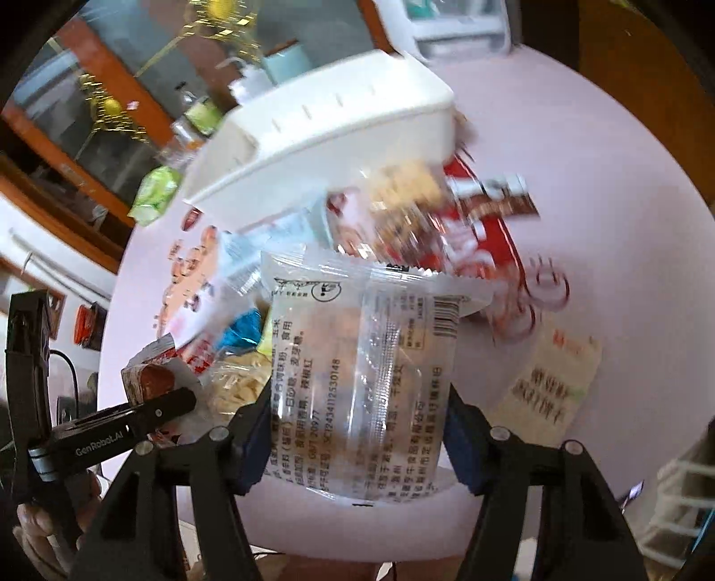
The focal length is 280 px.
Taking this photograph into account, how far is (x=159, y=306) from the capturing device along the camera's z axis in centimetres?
33.4

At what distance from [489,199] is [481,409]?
0.177 m

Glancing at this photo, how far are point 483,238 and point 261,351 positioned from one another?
0.204 meters

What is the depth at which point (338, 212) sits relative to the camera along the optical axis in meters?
0.277

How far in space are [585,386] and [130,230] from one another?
1525mm

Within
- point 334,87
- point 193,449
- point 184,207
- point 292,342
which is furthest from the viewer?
point 184,207

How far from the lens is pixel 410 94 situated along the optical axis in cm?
33.1

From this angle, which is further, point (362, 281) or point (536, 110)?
point (536, 110)

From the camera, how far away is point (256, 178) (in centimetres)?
24.0

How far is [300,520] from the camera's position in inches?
6.82

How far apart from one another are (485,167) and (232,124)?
0.402 metres

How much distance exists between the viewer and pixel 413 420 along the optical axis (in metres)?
0.090

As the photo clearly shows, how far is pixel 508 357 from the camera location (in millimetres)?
176

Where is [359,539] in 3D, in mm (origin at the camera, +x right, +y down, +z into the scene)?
(0, 179, 156)

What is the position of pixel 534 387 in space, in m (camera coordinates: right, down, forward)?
(0.118, 0.054, 0.150)

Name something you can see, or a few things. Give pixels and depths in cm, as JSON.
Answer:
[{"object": "beige cracker packet", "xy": [549, 384], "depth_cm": 14.7}]

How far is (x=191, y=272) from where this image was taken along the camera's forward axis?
0.330 m

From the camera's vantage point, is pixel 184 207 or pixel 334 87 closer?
pixel 334 87
